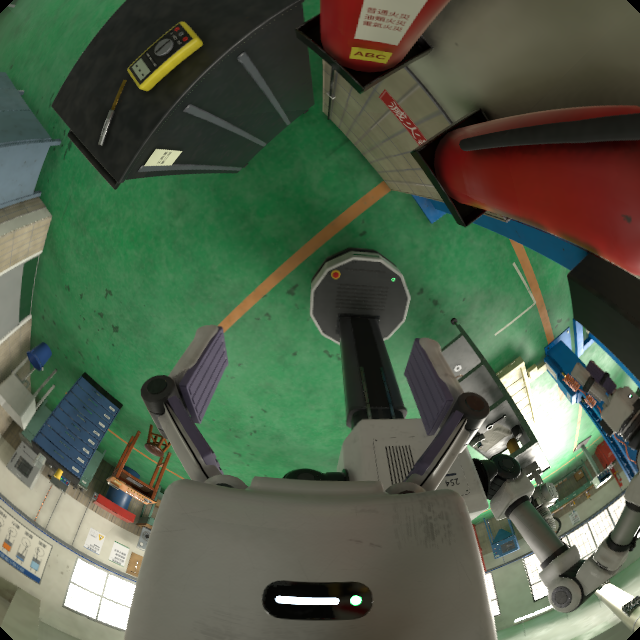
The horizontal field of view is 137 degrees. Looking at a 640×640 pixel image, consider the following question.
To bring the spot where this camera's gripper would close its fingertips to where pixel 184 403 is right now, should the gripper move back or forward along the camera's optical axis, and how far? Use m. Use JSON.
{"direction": "back", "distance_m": 0.035}

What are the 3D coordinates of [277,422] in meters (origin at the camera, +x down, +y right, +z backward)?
(0.953, -0.395, -2.341)

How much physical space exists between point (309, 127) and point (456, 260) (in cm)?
120.3

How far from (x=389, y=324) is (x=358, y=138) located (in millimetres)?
1010

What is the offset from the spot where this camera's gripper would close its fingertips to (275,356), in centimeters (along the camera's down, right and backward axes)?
(25.4, -32.8, -180.8)

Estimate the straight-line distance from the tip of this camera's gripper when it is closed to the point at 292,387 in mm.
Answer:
2048

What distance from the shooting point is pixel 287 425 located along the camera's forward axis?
2.36m

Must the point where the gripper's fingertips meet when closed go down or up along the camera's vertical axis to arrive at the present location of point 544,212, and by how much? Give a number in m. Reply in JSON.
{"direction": "up", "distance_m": 0.103}

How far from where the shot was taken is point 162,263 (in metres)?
1.57

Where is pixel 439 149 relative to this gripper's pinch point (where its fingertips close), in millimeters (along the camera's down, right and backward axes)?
(-255, 169, -161)

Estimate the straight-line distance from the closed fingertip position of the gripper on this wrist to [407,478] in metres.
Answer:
0.08

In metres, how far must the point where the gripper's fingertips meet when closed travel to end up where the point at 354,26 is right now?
0.31

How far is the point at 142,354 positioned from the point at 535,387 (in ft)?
12.91

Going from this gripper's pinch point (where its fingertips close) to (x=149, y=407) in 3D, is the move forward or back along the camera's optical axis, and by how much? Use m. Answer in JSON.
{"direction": "back", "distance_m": 0.054}

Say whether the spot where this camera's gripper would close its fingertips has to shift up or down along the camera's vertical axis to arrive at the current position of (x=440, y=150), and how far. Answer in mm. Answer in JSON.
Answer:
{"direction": "up", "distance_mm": 251}

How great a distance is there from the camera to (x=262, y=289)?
1.67 m

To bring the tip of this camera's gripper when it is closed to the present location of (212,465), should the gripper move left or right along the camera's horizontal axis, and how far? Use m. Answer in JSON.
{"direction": "left", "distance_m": 0.032}

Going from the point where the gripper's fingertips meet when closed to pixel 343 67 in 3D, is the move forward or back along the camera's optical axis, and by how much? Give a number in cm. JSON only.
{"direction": "forward", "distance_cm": 10.4}

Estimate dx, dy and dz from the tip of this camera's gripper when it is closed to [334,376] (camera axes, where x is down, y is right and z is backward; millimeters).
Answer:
(421, 113, -1901)

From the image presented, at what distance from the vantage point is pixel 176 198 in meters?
1.36
